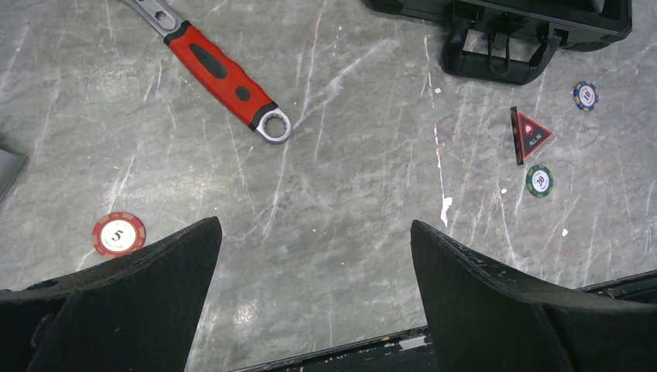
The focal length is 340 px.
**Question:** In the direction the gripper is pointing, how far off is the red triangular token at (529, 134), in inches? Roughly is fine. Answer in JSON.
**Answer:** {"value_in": 9}

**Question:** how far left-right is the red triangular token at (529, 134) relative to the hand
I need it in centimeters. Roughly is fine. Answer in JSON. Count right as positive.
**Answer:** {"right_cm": 25}

